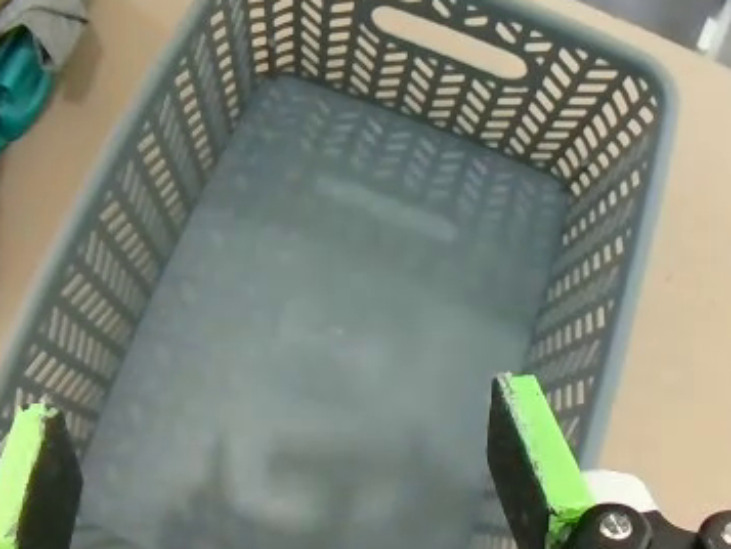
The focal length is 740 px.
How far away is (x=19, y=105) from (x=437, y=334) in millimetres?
272

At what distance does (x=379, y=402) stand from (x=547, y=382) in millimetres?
92

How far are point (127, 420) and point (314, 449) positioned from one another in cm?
9.8

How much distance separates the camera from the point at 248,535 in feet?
1.178

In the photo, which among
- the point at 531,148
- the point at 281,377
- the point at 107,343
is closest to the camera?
the point at 107,343

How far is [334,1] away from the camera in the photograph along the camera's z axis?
361mm

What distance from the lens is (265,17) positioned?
0.377 meters

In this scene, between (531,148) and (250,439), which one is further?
(531,148)

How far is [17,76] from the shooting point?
0.378m

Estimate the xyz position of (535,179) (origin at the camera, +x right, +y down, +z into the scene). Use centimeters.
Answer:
(10.0, -5.6, 42.9)

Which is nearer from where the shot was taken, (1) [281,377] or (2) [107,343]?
(2) [107,343]

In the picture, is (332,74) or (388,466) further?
(332,74)

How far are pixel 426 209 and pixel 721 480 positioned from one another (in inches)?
9.18

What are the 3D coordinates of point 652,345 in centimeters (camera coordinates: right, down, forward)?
(16.4, 4.2, 40.7)

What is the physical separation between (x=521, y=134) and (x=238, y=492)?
0.246 metres

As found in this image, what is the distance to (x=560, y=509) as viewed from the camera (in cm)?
9.4

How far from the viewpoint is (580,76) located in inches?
13.62

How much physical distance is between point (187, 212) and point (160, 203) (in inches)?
1.69

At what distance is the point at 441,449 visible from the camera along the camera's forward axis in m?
0.380

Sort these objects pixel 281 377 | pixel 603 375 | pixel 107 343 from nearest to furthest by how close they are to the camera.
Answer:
pixel 603 375
pixel 107 343
pixel 281 377

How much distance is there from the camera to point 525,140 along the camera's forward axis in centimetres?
40.9

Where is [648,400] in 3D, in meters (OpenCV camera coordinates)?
(0.158, 0.073, 0.397)

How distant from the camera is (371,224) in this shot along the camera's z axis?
41.3 cm
